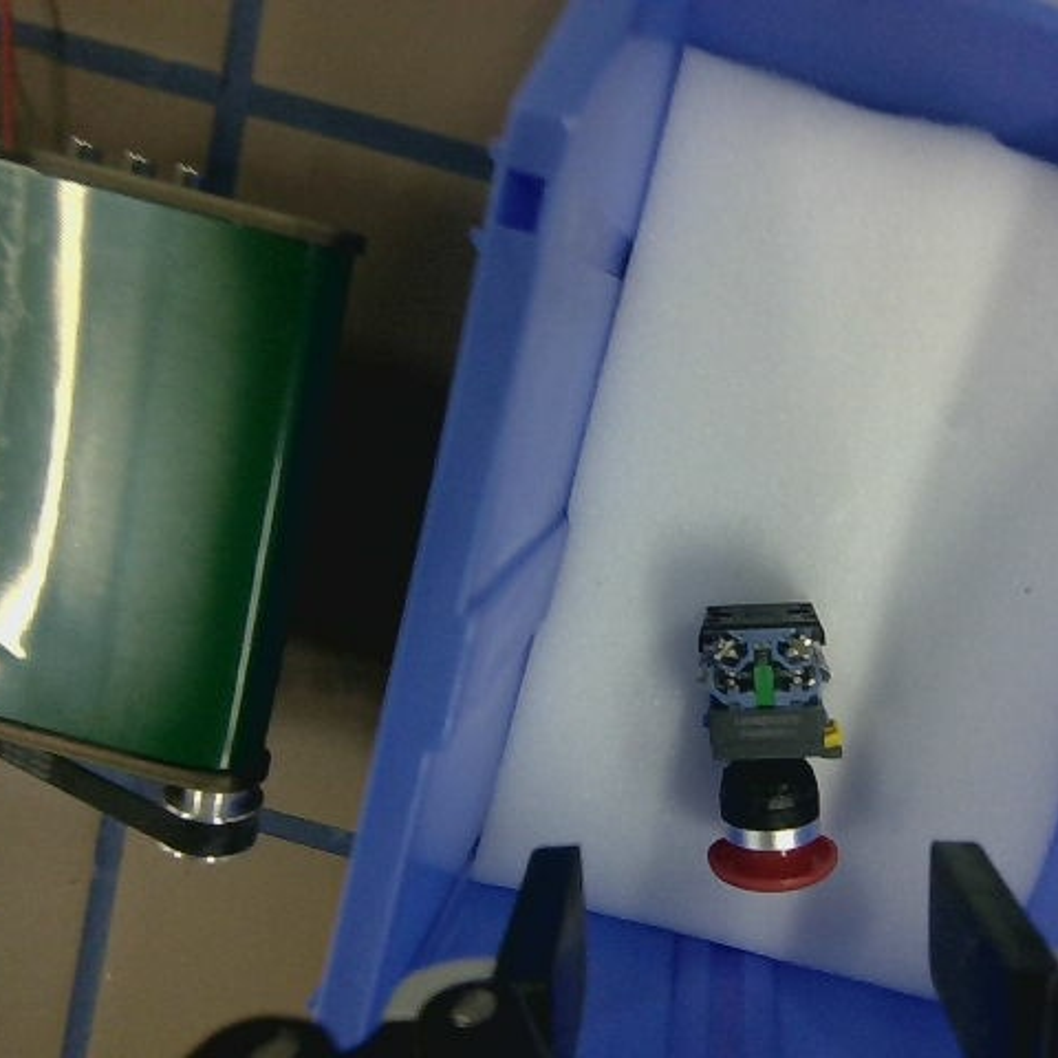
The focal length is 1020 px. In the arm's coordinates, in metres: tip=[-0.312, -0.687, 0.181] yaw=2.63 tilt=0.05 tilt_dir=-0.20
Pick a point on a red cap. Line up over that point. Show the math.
Red cap: pixel (759, 871)
Going straight down, the gripper lands at: (746, 683)
Gap right in the picture ≈ 0.003 m
Gap up in the picture ≈ -0.053 m
Picture right, in the arm's axes = (cos(yaw), sin(yaw)) = (cos(2.63), sin(2.63)) = (-0.872, 0.490)
Picture up, in the arm's axes = (-sin(yaw), cos(yaw)) = (-0.490, -0.872)
Move = gap right × picture right + gap up × picture up = 0.003 × (-0.872, 0.490) + (-0.053) × (-0.490, -0.872) = (0.023, 0.048) m
Target = tip + move = (-0.312, -0.687) + (0.023, 0.048) = (-0.289, -0.639) m
Length of the move = √(0.023² + 0.048²) = 0.053 m
Lined up before the move (within 0.02 m)? 0.053 ≥ 0.02, so no
